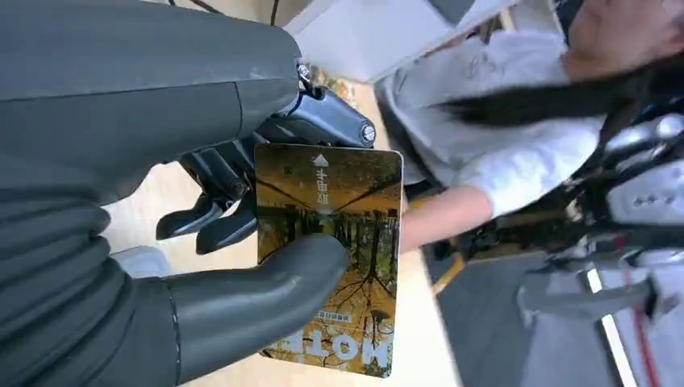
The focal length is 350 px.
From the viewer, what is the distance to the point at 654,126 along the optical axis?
5.215 feet
